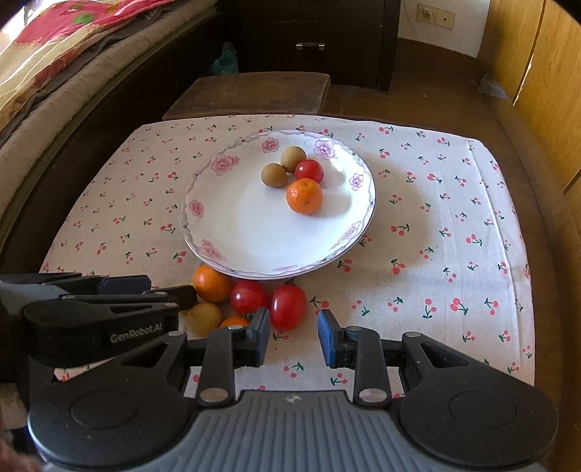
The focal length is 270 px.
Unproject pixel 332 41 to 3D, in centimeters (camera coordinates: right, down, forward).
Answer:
(12.6, -67.2, 66.1)

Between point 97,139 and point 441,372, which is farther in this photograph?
point 97,139

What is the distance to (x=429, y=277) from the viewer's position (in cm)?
21.7

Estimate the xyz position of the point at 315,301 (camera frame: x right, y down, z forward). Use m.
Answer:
(0.019, 0.040, 0.220)

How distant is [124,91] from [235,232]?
1.379 feet

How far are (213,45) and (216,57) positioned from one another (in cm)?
4.6

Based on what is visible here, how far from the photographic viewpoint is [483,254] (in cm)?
21.9

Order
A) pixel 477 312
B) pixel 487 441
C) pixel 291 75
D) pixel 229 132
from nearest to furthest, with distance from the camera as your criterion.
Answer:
pixel 487 441
pixel 477 312
pixel 229 132
pixel 291 75

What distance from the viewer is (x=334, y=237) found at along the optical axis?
0.233 m

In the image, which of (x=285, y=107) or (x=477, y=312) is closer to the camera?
(x=477, y=312)

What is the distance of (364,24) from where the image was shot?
0.585m

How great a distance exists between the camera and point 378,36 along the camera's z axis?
0.613 m

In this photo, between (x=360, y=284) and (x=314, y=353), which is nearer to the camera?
(x=314, y=353)

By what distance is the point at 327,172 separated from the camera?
27.7 centimetres

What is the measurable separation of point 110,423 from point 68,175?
44.7 centimetres

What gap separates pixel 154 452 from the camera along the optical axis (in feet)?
0.115

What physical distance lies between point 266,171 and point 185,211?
0.091 m

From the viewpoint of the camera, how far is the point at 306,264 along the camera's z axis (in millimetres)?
210

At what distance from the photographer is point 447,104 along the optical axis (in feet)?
2.504

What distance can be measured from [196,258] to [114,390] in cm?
20.9

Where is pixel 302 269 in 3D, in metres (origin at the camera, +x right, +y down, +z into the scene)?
(0.007, 0.012, 0.197)

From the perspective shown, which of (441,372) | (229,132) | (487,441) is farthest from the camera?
(229,132)

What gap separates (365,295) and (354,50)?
83.7 centimetres
